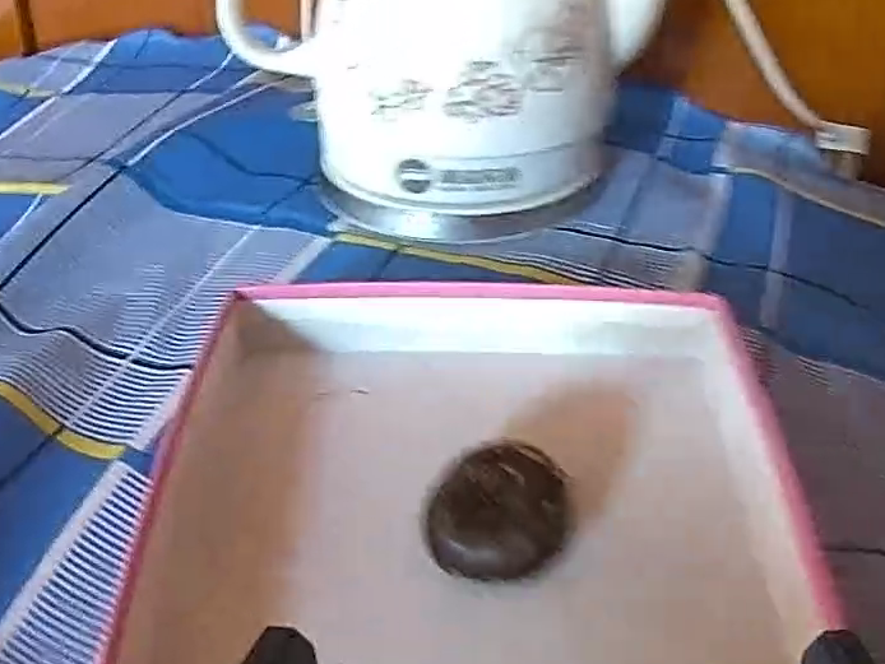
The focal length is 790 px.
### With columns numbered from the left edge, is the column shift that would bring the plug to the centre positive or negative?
negative

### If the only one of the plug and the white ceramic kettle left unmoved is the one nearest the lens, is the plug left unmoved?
no

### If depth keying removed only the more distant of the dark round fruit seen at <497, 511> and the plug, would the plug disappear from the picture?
yes

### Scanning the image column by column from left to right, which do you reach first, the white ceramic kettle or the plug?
the white ceramic kettle

